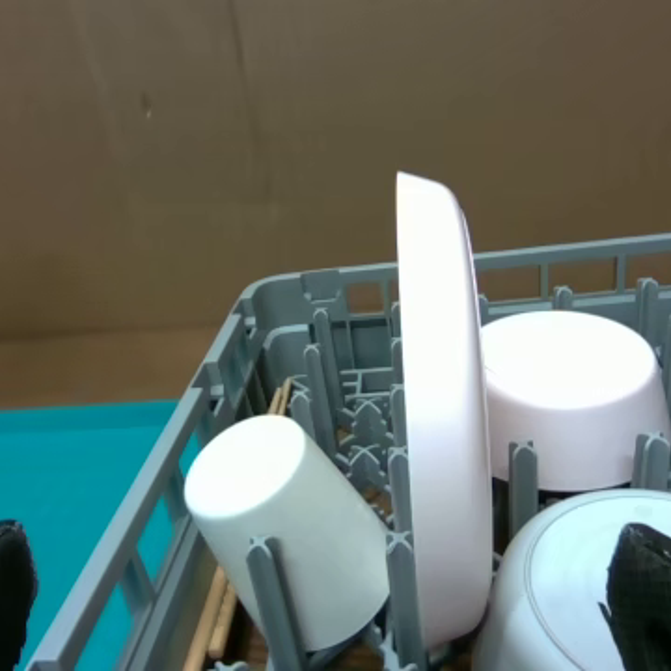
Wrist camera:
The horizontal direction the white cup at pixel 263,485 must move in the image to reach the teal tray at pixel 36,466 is left.
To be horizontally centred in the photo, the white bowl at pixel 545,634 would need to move left.
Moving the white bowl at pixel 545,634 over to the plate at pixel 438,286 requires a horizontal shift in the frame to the left.
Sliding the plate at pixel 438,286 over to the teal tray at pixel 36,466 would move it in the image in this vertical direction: down.
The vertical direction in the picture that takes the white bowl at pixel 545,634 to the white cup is up.
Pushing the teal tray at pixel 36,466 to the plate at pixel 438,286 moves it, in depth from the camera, closer
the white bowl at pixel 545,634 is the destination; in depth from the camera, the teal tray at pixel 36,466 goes closer
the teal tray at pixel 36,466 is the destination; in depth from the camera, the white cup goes farther
